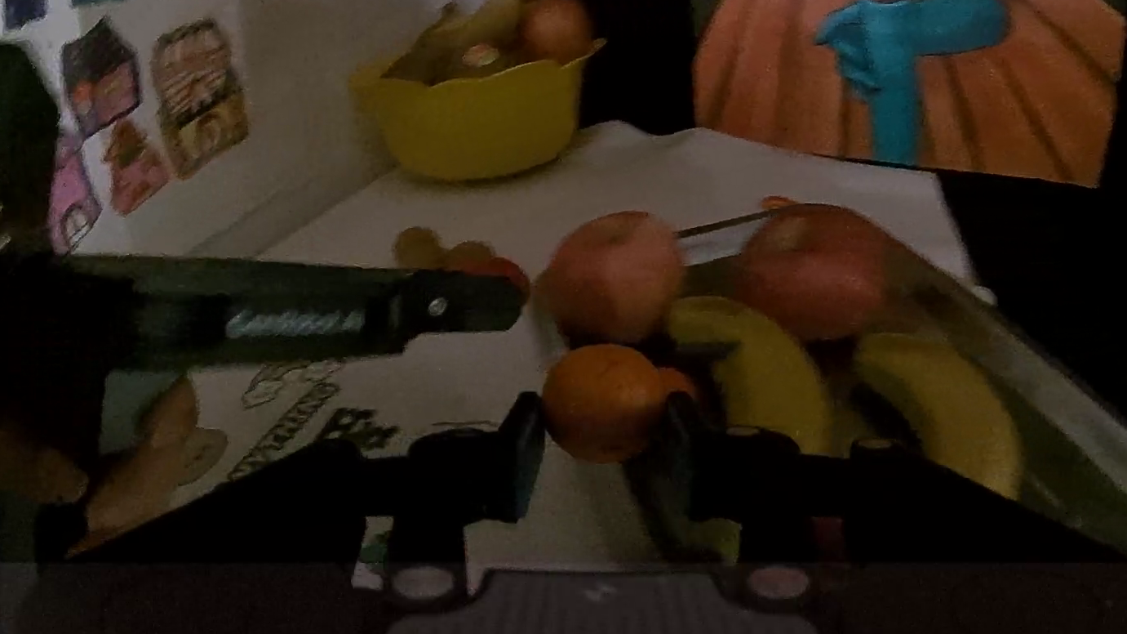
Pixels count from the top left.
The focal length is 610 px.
* **width across the orange:** 2.9 centimeters
* **the orange camera range:** 13.6 centimeters
